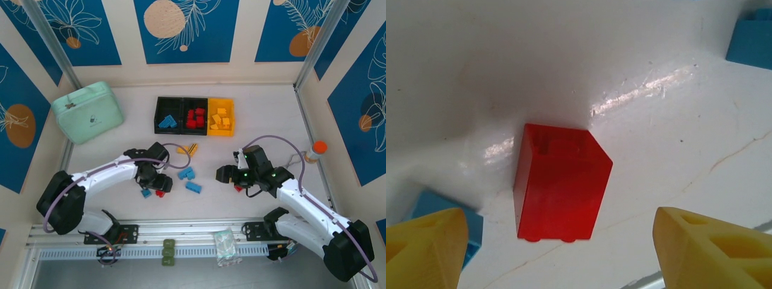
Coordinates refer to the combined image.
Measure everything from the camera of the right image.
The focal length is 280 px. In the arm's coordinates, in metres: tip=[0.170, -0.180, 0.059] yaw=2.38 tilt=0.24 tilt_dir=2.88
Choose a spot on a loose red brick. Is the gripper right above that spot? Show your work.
Loose red brick: at (561, 183)
Where the gripper would land: (552, 198)
Gap right in the picture ≈ 0.003 m
Gap up in the picture ≈ 0.007 m
Picture right, in the arm's axes = (cos(yaw), sin(yaw)) = (cos(2.38), sin(2.38)) = (-0.724, 0.690)
Picture up, in the arm's axes = (-sin(yaw), cos(yaw)) = (-0.690, -0.724)
Move = gap right × picture right + gap up × picture up = 0.003 × (-0.724, 0.690) + 0.007 × (-0.690, -0.724) = (-0.007, -0.003) m
Target = tip + move = (0.170, -0.180) + (-0.007, -0.003) = (0.163, -0.183) m
Length of the move = √((-0.007)² + (-0.003)²) = 0.008 m
Lined up (within 0.02 m)? 0.008 < 0.02, so yes
